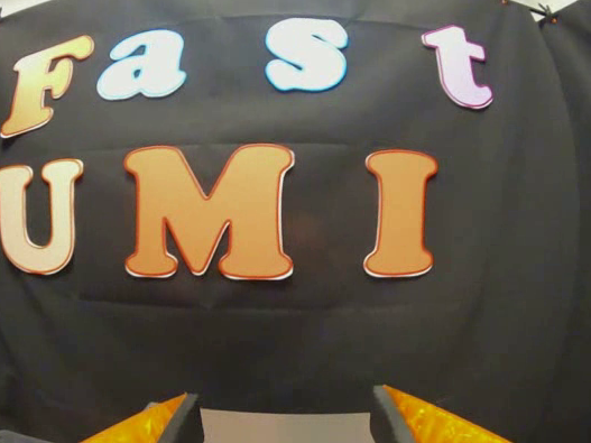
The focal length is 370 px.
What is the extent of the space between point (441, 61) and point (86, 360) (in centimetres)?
127.7

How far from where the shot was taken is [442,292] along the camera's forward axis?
798mm

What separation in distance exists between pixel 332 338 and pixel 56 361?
704 mm

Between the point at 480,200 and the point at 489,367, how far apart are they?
1.610ft

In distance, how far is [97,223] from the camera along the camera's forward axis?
2.514ft

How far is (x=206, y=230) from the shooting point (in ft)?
2.547

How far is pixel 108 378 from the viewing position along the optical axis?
73.3cm

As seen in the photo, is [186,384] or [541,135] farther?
[541,135]

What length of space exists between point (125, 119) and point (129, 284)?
1.497 feet

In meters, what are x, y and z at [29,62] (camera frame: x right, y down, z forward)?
(-0.811, -0.596, 0.815)

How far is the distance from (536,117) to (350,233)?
2.277ft

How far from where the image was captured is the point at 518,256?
811mm

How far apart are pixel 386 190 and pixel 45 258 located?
838 millimetres

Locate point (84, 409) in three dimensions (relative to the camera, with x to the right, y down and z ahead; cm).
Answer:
(-54.8, 54.8, 71.7)

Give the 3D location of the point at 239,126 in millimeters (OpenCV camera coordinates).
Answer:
(-126, -251, 808)

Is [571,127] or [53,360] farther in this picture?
[571,127]

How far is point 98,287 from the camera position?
29.69 inches

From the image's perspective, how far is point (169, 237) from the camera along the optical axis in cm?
77.8

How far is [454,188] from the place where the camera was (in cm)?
82.3

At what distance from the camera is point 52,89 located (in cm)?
81.1
